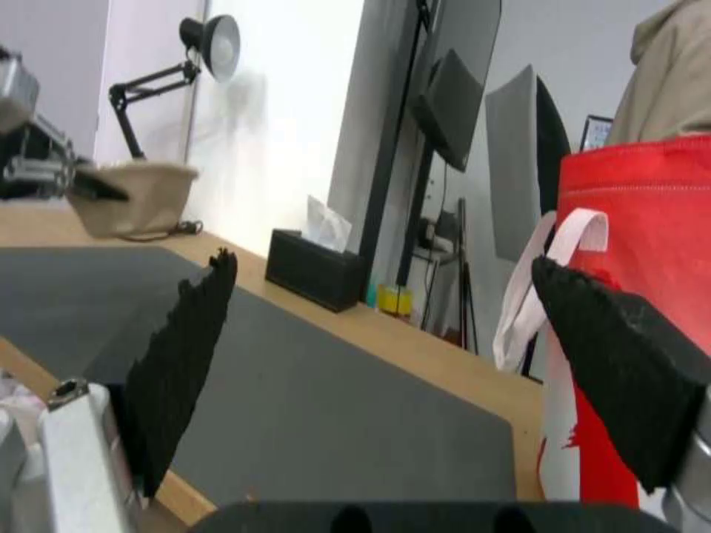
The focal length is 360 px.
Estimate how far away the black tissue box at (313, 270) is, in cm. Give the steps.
Physical size ≈ 22.8 cm
Opposite edges: (269, 252), (360, 289)
Apparent size = √((360 − 269)² + (289 − 252)²) = 98 px
Depth = focal length × physical size ÷ apparent size = 360 × 22.8 ÷ 98 = 83.8 cm
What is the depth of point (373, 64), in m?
1.021
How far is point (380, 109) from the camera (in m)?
1.119
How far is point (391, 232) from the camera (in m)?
1.486
